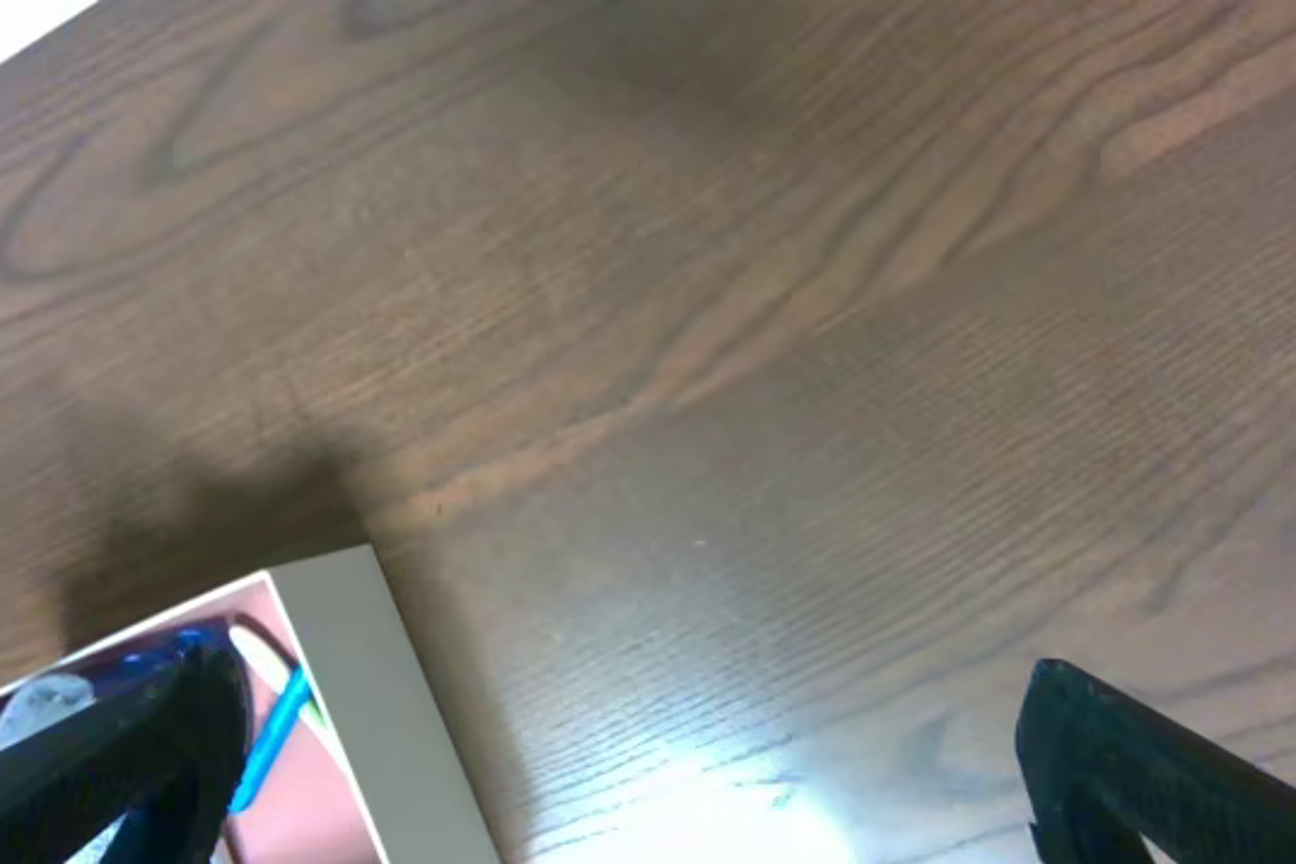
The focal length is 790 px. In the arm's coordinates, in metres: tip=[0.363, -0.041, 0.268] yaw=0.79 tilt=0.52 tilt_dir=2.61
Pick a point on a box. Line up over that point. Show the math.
Box: at (365, 804)
Spot straight below the gripper: (716, 547)
Gap right in the picture ≈ -0.133 m
Gap up in the picture ≈ -0.096 m
Picture right, in the arm's axes = (cos(yaw), sin(yaw)) = (cos(0.79), sin(0.79)) = (0.704, 0.710)
Picture up, in the arm's axes = (-sin(yaw), cos(yaw)) = (-0.710, 0.704)
Move = gap right · picture right + gap up · picture up = -0.133 · (0.704, 0.710) + (-0.096) · (-0.710, 0.704) = (-0.025, -0.162) m
Goal = tip + move = (0.363, -0.041) + (-0.025, -0.162) = (0.338, -0.203) m
Length of the move = √((-0.025)² + (-0.162)²) = 0.164 m
Lined up to begin with (within 0.02 m)? 0.164 ≥ 0.02, so no
